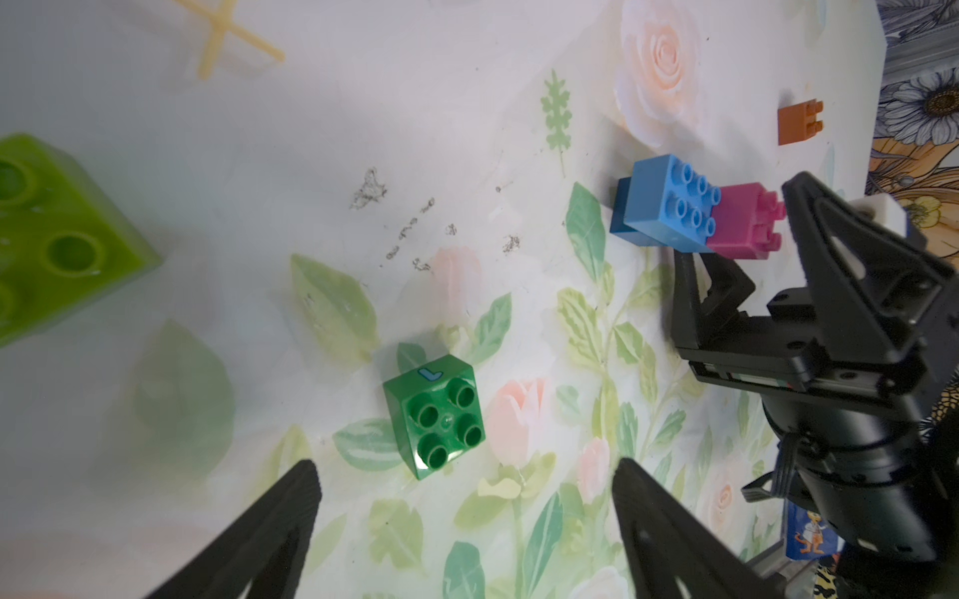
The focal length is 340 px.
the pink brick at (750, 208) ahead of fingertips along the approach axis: 11.5 cm.
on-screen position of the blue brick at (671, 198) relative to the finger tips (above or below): Above.
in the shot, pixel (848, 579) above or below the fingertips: Below.
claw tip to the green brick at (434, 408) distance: 3.2 cm.
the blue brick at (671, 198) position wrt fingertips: Right: 10.3 cm / up: 5.0 cm / forward: 11.1 cm.
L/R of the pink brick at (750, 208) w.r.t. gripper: Right.
